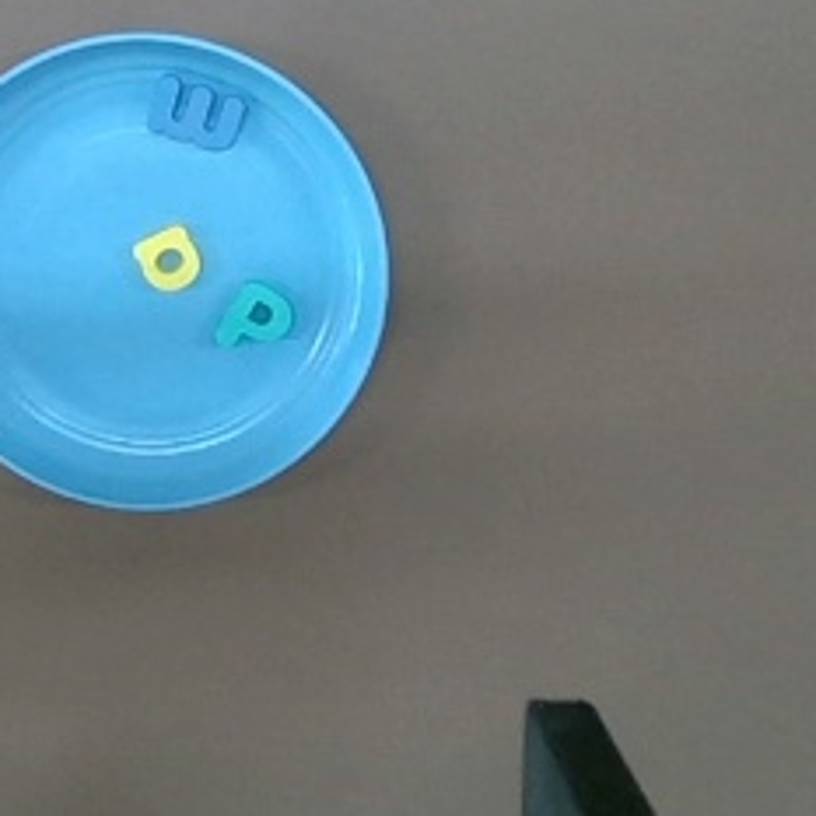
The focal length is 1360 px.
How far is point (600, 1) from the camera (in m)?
0.557
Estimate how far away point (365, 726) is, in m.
0.611
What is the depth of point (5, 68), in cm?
56.3
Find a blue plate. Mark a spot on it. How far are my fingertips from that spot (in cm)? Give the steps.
Where the fingertips would meet: at (128, 731), depth ≈ 16.4 cm
Blue plate: at (145, 253), depth ≈ 56.9 cm
Forward = object depth − fingertip depth = 56.9 − 16.4 = 40.5 cm
Right of the fingertips ≈ -1.8 cm
Down from the fingertips ≈ -4.8 cm
Distance = √(forward² + right² + down²) = √(40.5² + (-1.8)² + (-4.8)²) = 40.8 cm
